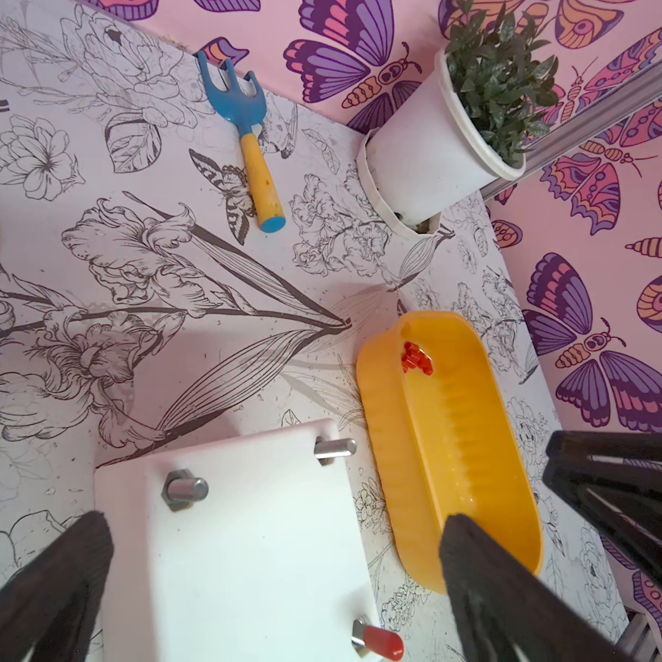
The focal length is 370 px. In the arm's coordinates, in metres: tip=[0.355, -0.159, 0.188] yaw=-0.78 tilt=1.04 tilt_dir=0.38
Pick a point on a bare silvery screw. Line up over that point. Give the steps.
Bare silvery screw: at (183, 488)
Spot straight below the gripper: (182, 528)
Gap right in the image ≈ -0.003 m
Gap up in the image ≈ 0.013 m
Image right, in the arm's axes = (cos(yaw), sin(yaw)) = (cos(-0.78), sin(-0.78)) = (0.711, -0.703)
Image up, in the arm's axes = (-sin(yaw), cos(yaw)) = (0.703, 0.711)
Move = gap right * image right + gap up * image up = -0.003 * (0.711, -0.703) + 0.013 * (0.703, 0.711) = (0.007, 0.011) m
New position = tip + move = (0.355, -0.159) + (0.007, 0.011) = (0.362, -0.148) m
Distance to move = sqrt(0.007^2 + 0.011^2) = 0.013 m
Lined up before moving (within 0.02 m)? 0.013 < 0.02, so yes
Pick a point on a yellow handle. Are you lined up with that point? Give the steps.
Yellow handle: at (261, 182)
Spot straight below the gripper: (182, 528)
Gap right in the image ≈ 0.079 m
Gap up in the image ≈ 0.278 m
Image right, in the arm's axes = (cos(yaw), sin(yaw)) = (cos(-0.78), sin(-0.78)) = (0.711, -0.703)
Image up, in the arm's axes = (-sin(yaw), cos(yaw)) = (0.703, 0.711)
Move = gap right * image right + gap up * image up = 0.079 * (0.711, -0.703) + 0.278 * (0.703, 0.711) = (0.252, 0.142) m
New position = tip + move = (0.355, -0.159) + (0.252, 0.142) = (0.607, -0.017) m
Distance to move = sqrt(0.252^2 + 0.142^2) = 0.289 m
Lined up (within 0.02 m)? 0.289 >= 0.02, so no
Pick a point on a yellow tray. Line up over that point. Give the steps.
Yellow tray: at (441, 433)
Spot straight below the gripper: (182, 528)
Gap right in the image ≈ 0.348 m
Gap up in the image ≈ 0.082 m
Image right, in the arm's axes = (cos(yaw), sin(yaw)) = (cos(-0.78), sin(-0.78)) = (0.711, -0.703)
Image up, in the arm's axes = (-sin(yaw), cos(yaw)) = (0.703, 0.711)
Move = gap right * image right + gap up * image up = 0.348 * (0.711, -0.703) + 0.082 * (0.703, 0.711) = (0.305, -0.186) m
New position = tip + move = (0.355, -0.159) + (0.305, -0.186) = (0.660, -0.345) m
Distance to move = sqrt(0.305^2 + (-0.186)^2) = 0.357 m
Lined up before moving (within 0.02 m)? 0.357 >= 0.02, so no
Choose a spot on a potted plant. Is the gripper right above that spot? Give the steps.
Potted plant: at (452, 139)
Spot straight below the gripper: (182, 528)
Gap right in the image ≈ 0.261 m
Gap up in the image ≈ 0.353 m
Image right, in the arm's axes = (cos(yaw), sin(yaw)) = (cos(-0.78), sin(-0.78)) = (0.711, -0.703)
Image up, in the arm's axes = (-sin(yaw), cos(yaw)) = (0.703, 0.711)
Move = gap right * image right + gap up * image up = 0.261 * (0.711, -0.703) + 0.353 * (0.703, 0.711) = (0.434, 0.067) m
New position = tip + move = (0.355, -0.159) + (0.434, 0.067) = (0.789, -0.092) m
Distance to move = sqrt(0.434^2 + 0.067^2) = 0.439 m
Lined up (within 0.02 m)? 0.439 >= 0.02, so no
